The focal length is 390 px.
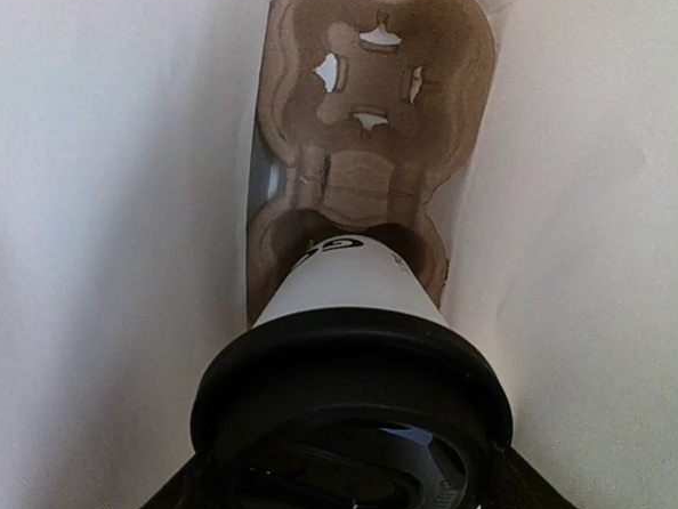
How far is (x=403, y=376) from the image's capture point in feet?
0.245

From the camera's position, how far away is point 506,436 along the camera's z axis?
0.082 meters

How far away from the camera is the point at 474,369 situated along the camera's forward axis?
3.15 inches

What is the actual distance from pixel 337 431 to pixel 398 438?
0.013m

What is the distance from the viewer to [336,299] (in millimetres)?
97

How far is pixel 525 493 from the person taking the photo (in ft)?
0.196

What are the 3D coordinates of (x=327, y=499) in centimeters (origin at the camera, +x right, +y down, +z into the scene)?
(-0.3, 5.8, 7.9)

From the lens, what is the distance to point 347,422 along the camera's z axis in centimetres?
7.0

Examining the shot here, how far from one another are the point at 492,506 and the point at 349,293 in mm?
62

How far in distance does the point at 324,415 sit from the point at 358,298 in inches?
1.35

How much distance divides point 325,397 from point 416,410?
17 millimetres

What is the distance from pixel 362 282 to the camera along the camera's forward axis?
110 mm

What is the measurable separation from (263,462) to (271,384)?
1.8cm

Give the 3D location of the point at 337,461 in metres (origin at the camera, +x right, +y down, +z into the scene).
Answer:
(-0.001, 0.044, 0.074)

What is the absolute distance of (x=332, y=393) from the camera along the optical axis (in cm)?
7.0

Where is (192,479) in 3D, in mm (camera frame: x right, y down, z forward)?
(-31, 47, 68)

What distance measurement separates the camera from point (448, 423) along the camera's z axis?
6.9 cm
